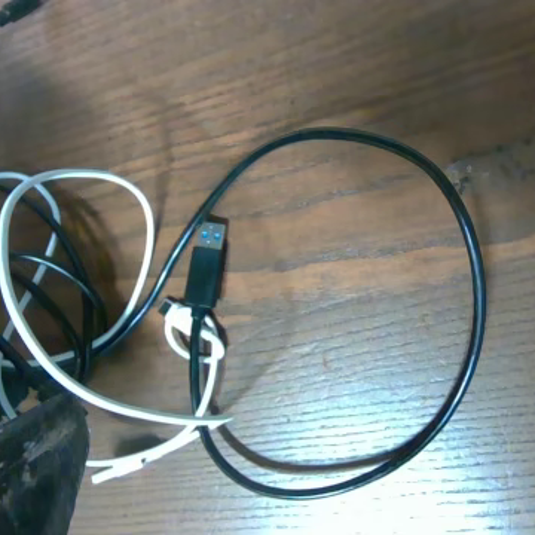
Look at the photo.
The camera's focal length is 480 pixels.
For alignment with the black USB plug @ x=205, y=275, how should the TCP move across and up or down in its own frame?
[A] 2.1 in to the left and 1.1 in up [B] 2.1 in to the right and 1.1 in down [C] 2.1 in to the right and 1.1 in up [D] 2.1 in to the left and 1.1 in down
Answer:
D
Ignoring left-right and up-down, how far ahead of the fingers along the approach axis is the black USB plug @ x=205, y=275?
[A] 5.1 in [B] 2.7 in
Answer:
A
